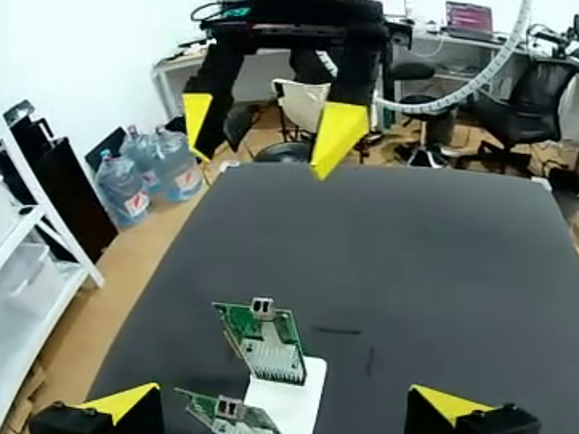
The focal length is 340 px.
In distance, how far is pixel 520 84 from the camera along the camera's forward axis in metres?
1.309

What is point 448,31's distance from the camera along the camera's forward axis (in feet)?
6.432

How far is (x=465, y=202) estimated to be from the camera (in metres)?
0.526

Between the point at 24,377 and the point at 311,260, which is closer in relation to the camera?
the point at 311,260

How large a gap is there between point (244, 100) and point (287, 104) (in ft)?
5.599

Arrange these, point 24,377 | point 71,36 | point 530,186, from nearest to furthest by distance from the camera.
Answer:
point 530,186 < point 24,377 < point 71,36

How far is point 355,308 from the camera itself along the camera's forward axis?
1.320 feet

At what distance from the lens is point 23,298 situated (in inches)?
44.58

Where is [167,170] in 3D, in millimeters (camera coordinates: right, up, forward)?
(-732, 297, 1946)

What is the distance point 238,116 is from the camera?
4.593ft

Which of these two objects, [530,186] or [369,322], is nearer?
[369,322]

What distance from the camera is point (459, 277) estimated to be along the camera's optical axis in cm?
41.0

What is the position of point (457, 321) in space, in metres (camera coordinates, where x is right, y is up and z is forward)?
(0.206, -0.120, 0.359)

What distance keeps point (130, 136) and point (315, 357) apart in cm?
213.9

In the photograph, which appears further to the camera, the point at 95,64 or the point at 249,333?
the point at 95,64

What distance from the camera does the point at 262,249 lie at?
0.512 metres

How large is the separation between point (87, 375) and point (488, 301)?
151.5 centimetres

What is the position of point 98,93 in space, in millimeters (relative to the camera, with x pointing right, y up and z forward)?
(-1316, 919, 1996)

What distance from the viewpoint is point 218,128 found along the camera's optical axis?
0.634 ft

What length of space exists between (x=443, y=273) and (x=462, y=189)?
210 millimetres

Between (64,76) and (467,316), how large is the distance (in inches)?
93.69

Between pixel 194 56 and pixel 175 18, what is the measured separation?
2.092ft

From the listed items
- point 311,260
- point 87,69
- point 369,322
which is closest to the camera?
point 369,322
